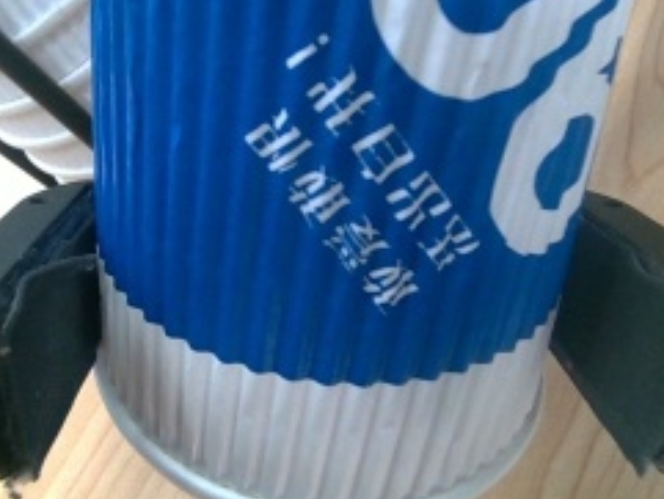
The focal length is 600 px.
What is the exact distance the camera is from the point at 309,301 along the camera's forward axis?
0.066 metres

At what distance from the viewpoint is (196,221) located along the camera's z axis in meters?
0.066

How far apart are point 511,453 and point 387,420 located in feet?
0.079

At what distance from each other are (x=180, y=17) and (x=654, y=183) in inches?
5.41

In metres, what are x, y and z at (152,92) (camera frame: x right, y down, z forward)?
(-0.019, -0.017, 0.062)

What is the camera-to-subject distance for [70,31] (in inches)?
4.95

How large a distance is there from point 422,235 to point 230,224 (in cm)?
2.1

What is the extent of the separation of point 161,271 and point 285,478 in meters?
0.030

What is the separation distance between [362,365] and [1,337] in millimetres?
42

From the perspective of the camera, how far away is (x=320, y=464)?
0.075m

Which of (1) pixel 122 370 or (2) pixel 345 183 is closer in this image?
(2) pixel 345 183

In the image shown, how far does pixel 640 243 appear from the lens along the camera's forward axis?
0.268ft

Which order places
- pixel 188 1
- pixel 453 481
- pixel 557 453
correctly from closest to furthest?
pixel 188 1 < pixel 453 481 < pixel 557 453

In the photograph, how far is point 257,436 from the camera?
2.92 inches

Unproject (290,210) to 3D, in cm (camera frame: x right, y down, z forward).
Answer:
(-0.4, -0.4, 6.2)

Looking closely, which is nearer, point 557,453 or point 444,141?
point 444,141

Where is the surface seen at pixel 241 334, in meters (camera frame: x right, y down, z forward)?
(-0.011, 0.010, 0.069)

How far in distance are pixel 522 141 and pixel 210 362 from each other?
43 millimetres

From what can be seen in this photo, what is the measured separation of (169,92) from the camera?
61 millimetres

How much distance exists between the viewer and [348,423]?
7.3cm

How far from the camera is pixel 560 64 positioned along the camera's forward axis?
0.203ft

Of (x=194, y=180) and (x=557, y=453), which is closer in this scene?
(x=194, y=180)

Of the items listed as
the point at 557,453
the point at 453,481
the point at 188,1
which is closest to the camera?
the point at 188,1
